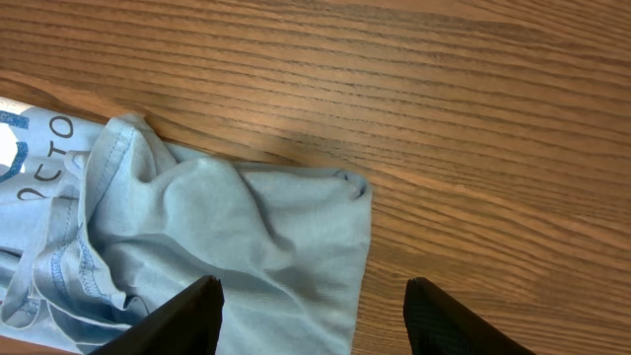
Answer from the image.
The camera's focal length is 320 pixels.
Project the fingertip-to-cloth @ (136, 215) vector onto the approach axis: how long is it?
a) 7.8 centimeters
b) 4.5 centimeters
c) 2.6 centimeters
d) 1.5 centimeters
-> a
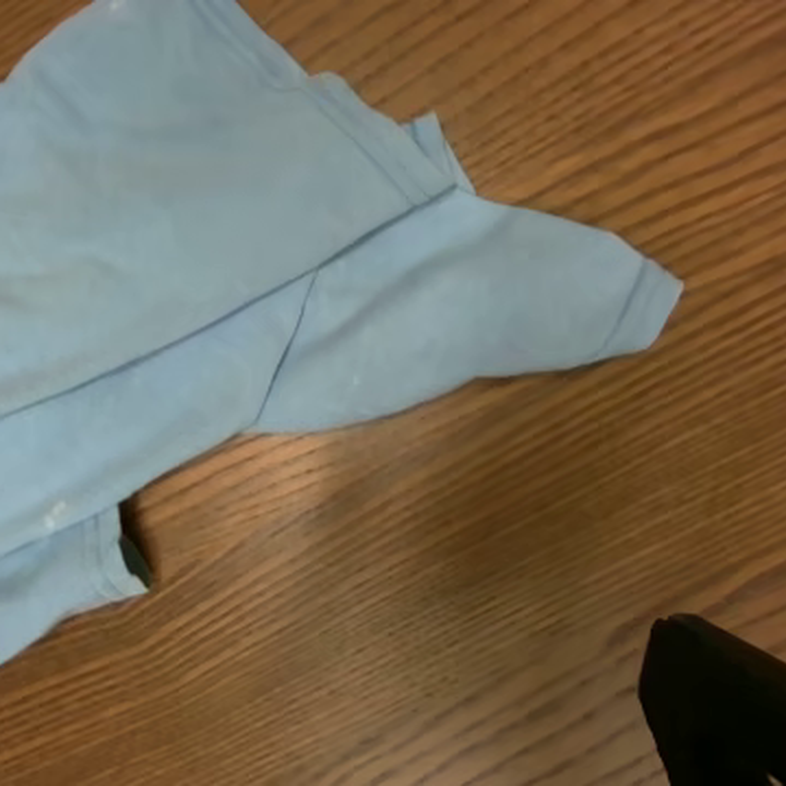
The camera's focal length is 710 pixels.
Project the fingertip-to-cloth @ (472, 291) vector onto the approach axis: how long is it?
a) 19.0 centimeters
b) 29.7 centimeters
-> a
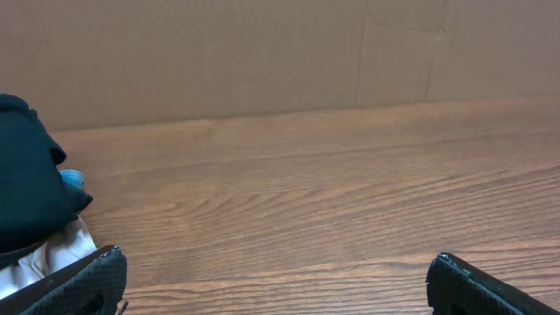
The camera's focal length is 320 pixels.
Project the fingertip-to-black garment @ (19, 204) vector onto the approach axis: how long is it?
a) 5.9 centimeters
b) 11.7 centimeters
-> b
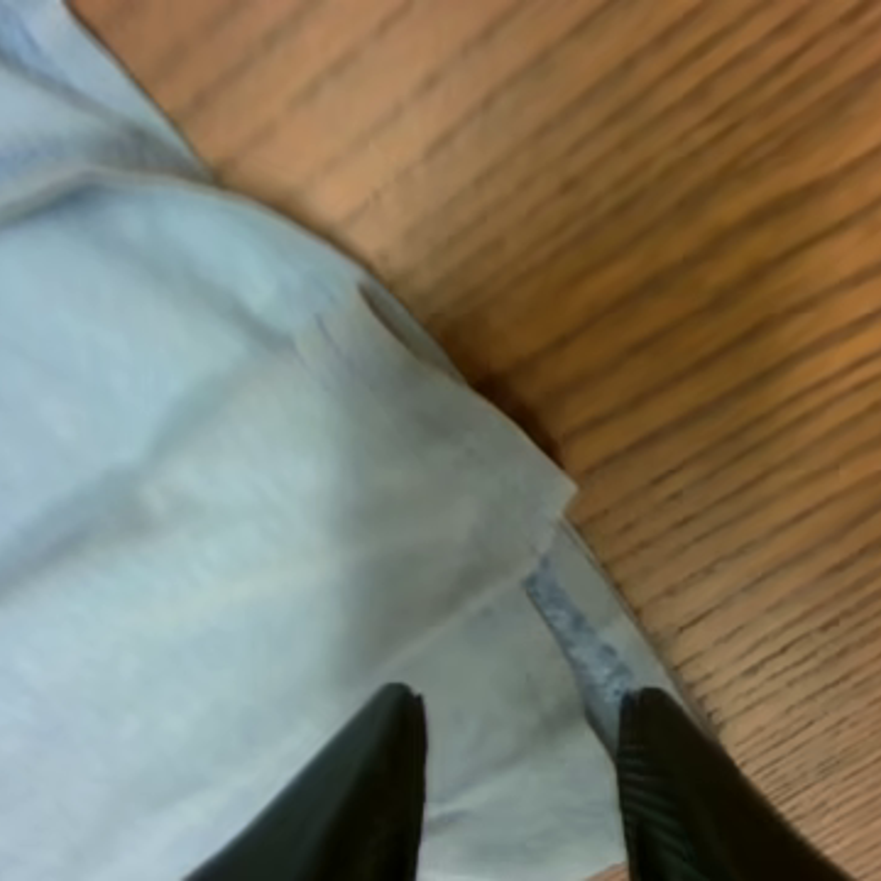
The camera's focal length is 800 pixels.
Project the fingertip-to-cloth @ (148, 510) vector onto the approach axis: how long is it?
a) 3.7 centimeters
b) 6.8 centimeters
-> b
